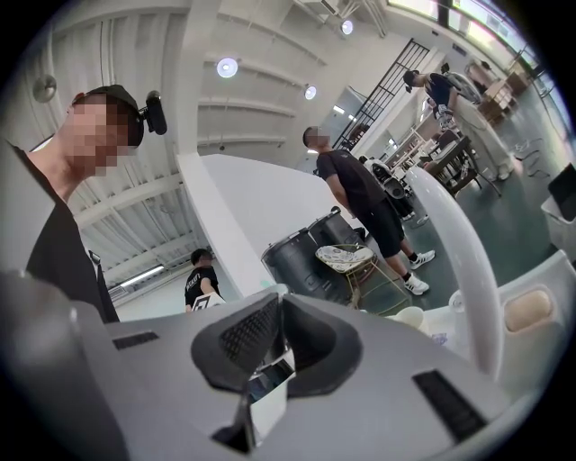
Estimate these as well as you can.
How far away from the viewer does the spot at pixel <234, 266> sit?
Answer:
The spot at pixel <234, 266> sits about 87.3 centimeters away.
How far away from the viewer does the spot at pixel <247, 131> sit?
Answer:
The spot at pixel <247, 131> sits about 500.6 centimeters away.
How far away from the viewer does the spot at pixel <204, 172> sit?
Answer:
The spot at pixel <204, 172> sits about 116.6 centimeters away.
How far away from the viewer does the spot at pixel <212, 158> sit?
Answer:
The spot at pixel <212, 158> sits about 258.8 centimeters away.
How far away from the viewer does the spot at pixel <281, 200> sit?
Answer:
The spot at pixel <281, 200> sits about 252.5 centimeters away.
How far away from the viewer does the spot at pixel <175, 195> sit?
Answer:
The spot at pixel <175, 195> sits about 179.7 centimeters away.
